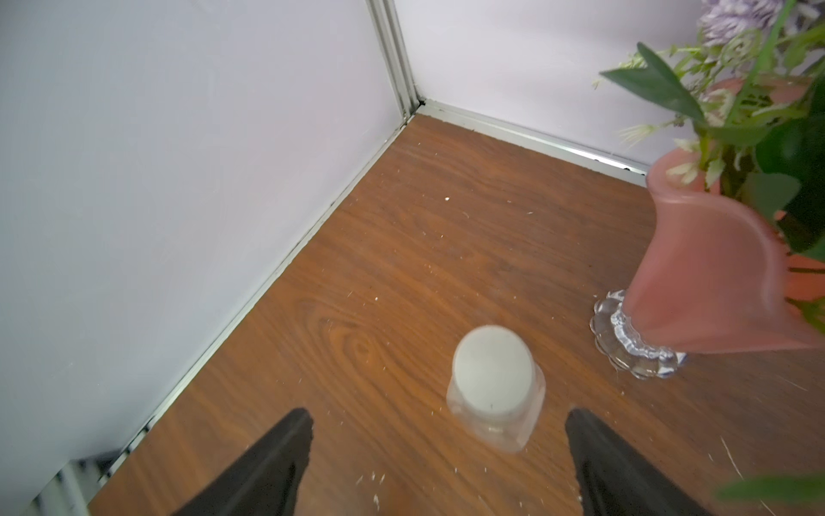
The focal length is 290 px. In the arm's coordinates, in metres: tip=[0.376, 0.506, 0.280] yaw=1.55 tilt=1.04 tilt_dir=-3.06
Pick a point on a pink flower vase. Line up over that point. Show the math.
Pink flower vase: at (711, 285)
Spot straight below the gripper: (469, 448)
Gap right in the image: about 0.137 m
Gap up in the image: about 0.061 m
Image right, in the arm's axes = (cos(yaw), sin(yaw)) = (cos(1.55), sin(1.55)) = (0.021, 1.000)
Image up, in the arm's axes = (-sin(yaw), cos(yaw)) = (-1.000, 0.021)
Move = gap right * image right + gap up * image up = 0.137 * (0.021, 1.000) + 0.061 * (-1.000, 0.021) = (-0.058, 0.138) m
Target = tip + move = (0.376, 0.506) + (-0.058, 0.138) = (0.318, 0.644) m
Length of the move = sqrt((-0.058)^2 + 0.138^2) = 0.150 m
Lined up before the move (within 0.02 m)? 0.150 >= 0.02, so no
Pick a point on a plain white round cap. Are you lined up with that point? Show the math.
Plain white round cap: at (494, 373)
Spot straight below the gripper: (469, 448)
Gap right in the image: about 0.025 m
Gap up in the image: about 0.024 m
Image right, in the arm's axes = (cos(yaw), sin(yaw)) = (cos(1.55), sin(1.55)) = (0.021, 1.000)
Image up, in the arm's axes = (-sin(yaw), cos(yaw)) = (-1.000, 0.021)
Move = gap right * image right + gap up * image up = 0.025 * (0.021, 1.000) + 0.024 * (-1.000, 0.021) = (-0.023, 0.026) m
Target = tip + move = (0.376, 0.506) + (-0.023, 0.026) = (0.353, 0.532) m
Length of the move = sqrt((-0.023)^2 + 0.026^2) = 0.035 m
Lined up (within 0.02 m)? 0.035 >= 0.02, so no
